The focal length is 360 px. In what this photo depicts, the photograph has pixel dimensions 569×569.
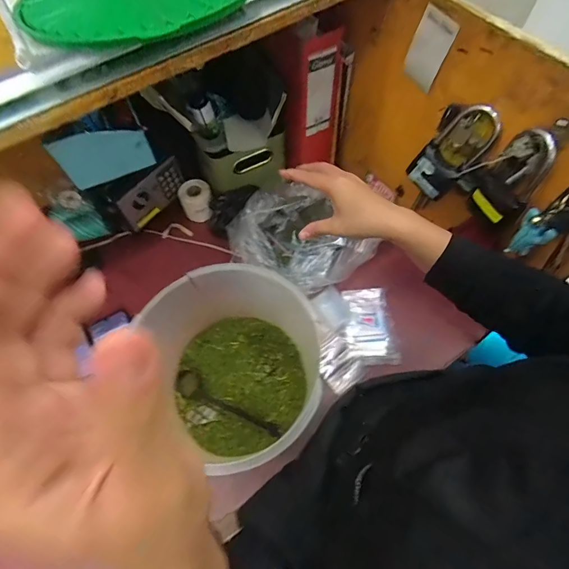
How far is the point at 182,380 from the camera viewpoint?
587 millimetres

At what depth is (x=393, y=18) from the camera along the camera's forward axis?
49.4cm

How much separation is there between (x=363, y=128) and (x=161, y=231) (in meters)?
0.47

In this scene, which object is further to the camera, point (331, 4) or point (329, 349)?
point (329, 349)

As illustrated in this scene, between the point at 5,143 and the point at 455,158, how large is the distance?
0.53 m

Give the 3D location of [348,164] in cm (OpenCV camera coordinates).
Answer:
(13.9, -26.0, 77.3)

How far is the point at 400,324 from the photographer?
2.205 ft

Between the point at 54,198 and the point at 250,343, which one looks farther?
the point at 54,198

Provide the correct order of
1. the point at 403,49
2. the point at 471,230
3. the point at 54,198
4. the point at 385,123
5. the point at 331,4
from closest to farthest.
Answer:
the point at 331,4 → the point at 403,49 → the point at 471,230 → the point at 385,123 → the point at 54,198

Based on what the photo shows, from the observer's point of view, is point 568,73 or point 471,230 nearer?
point 568,73

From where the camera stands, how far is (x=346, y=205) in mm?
433

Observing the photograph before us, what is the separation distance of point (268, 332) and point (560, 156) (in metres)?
0.46

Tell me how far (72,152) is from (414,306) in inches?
25.46

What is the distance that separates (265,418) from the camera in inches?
19.90

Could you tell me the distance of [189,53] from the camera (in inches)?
14.60

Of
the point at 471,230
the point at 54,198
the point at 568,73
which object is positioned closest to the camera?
the point at 568,73

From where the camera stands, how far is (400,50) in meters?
0.51

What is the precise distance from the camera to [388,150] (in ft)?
2.21

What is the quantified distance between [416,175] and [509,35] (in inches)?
7.35

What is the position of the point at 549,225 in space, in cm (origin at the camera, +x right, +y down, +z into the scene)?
(31.9, -7.1, 43.1)

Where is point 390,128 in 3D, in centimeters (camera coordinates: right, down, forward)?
(18.7, -27.6, 63.2)

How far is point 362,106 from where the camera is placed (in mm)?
648

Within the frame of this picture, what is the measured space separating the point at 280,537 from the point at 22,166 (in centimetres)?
77.5
